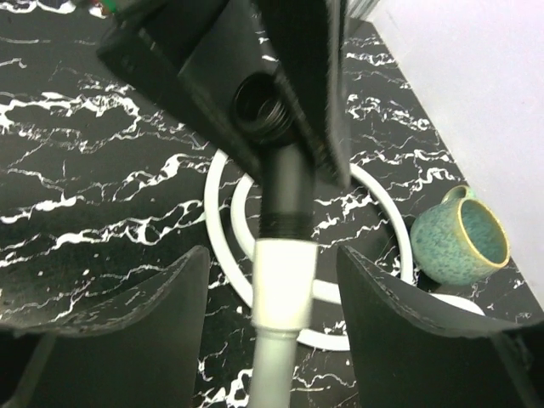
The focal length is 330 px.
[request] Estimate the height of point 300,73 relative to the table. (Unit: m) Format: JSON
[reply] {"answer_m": 0.245}
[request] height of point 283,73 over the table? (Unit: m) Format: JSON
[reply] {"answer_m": 0.242}
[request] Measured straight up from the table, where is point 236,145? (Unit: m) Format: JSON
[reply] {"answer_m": 0.207}
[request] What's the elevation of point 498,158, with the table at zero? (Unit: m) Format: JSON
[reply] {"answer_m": 0.064}
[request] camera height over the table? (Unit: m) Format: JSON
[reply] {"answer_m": 0.296}
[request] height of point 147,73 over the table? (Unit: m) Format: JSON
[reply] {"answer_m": 0.217}
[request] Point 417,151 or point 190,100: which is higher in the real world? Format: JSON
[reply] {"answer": "point 190,100"}
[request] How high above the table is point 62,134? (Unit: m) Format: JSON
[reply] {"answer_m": 0.000}
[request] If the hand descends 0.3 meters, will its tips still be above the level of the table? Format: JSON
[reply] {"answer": false}
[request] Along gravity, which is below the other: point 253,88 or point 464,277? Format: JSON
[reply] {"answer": "point 464,277"}
